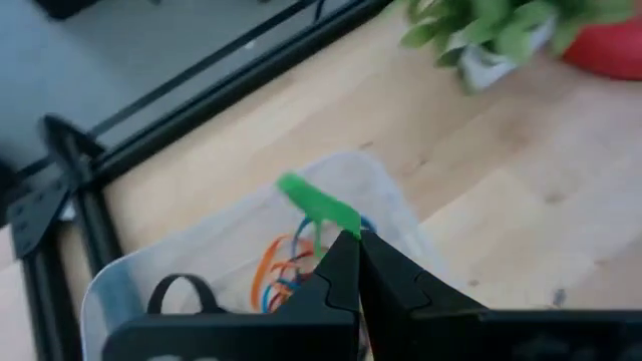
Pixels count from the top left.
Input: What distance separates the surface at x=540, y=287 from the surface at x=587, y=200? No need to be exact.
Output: 3 inches
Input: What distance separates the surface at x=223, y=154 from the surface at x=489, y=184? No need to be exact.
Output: 10 inches
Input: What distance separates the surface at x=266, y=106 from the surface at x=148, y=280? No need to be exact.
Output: 8 inches
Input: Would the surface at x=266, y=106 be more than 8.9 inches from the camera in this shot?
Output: yes
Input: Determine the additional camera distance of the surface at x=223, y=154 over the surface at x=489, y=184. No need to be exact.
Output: 2 inches
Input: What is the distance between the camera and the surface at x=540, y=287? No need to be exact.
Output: 9 inches
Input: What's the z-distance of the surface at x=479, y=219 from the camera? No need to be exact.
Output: 10 inches
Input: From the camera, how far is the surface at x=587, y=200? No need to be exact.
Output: 10 inches
